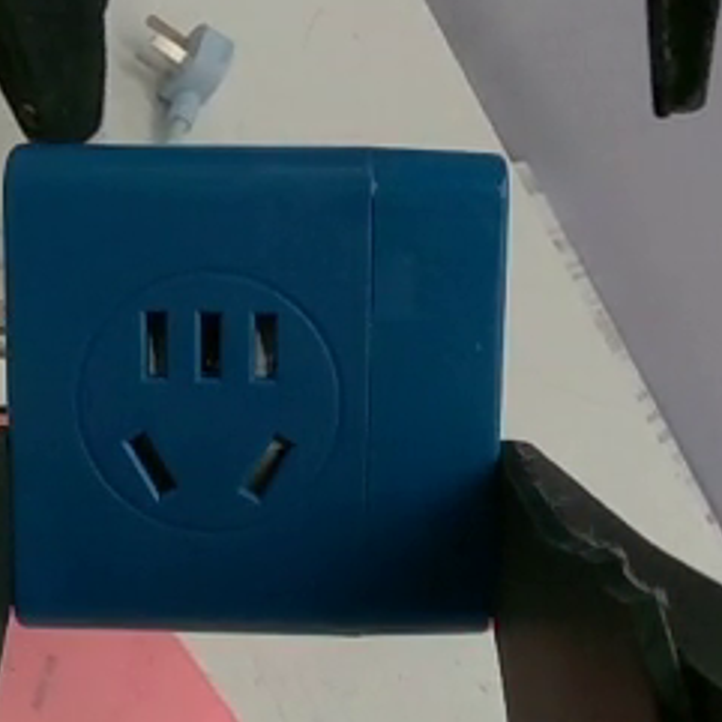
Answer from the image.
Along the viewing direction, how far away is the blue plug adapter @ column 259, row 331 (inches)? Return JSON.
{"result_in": 5.3}
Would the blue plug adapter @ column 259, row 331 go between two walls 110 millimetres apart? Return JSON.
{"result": true}
